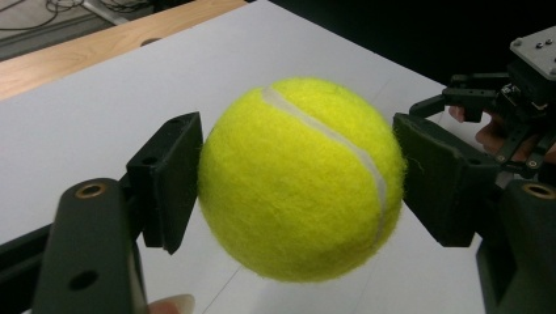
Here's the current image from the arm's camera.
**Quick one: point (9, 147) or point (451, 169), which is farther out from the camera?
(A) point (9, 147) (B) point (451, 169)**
A

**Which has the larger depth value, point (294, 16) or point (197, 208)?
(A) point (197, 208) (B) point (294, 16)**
B

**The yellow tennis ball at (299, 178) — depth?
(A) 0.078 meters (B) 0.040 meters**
A

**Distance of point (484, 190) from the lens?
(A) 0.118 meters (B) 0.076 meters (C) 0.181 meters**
B

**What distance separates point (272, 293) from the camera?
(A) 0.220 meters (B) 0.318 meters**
A

